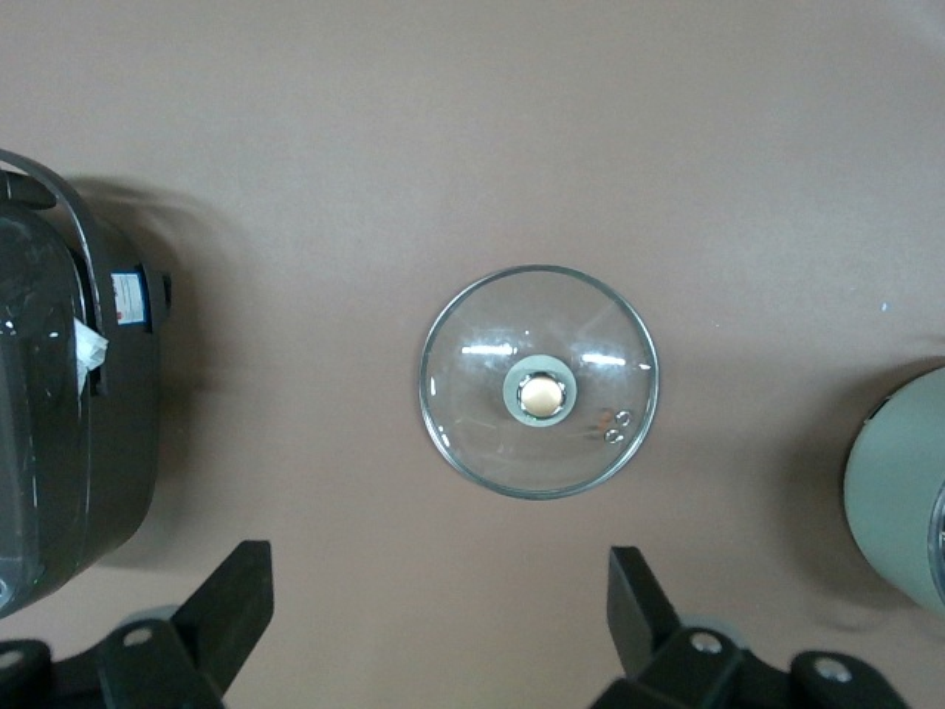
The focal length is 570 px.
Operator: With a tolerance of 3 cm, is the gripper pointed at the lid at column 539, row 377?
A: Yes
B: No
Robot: B
